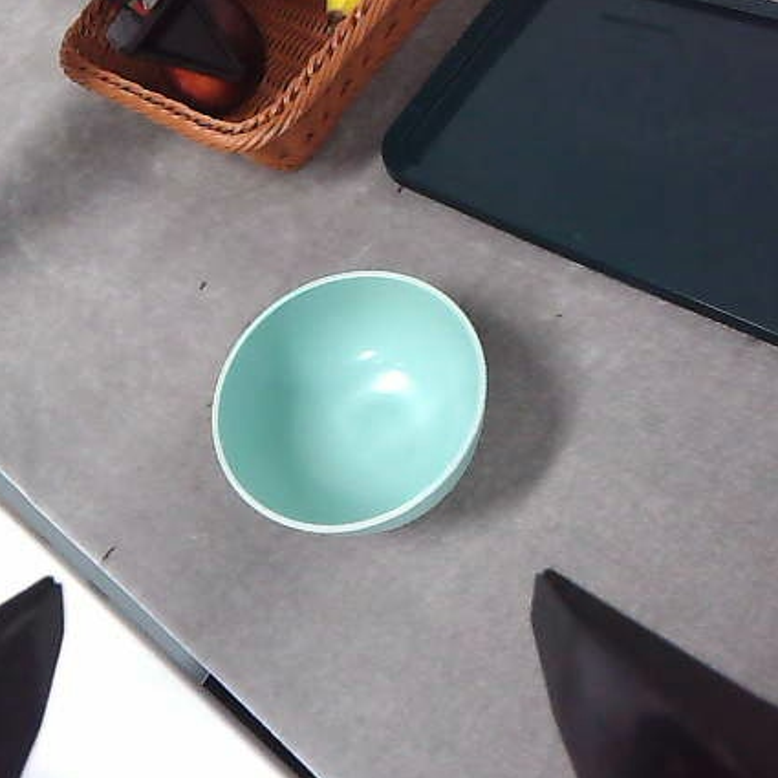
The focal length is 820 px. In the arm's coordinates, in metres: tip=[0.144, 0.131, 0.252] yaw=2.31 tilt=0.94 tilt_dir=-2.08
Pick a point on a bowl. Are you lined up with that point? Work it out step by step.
Bowl: at (352, 399)
Going straight down, the gripper lands at: (537, 762)
Offset right in the image ≈ -0.065 m
Offset up in the image ≈ 0.162 m
Image right, in the arm's axes = (cos(yaw), sin(yaw)) = (cos(2.31), sin(2.31)) = (-0.674, 0.739)
Image up, in the arm's axes = (-sin(yaw), cos(yaw)) = (-0.739, -0.674)
Move = offset right × image right + offset up × image up = -0.065 × (-0.674, 0.739) + 0.162 × (-0.739, -0.674) = (-0.076, -0.157) m
Target = tip + move = (0.144, 0.131) + (-0.076, -0.157) = (0.068, -0.026) m
Length of the move = √((-0.076)² + (-0.157)²) = 0.174 m
Lined up (within 0.02 m)? 0.174 ≥ 0.02, so no
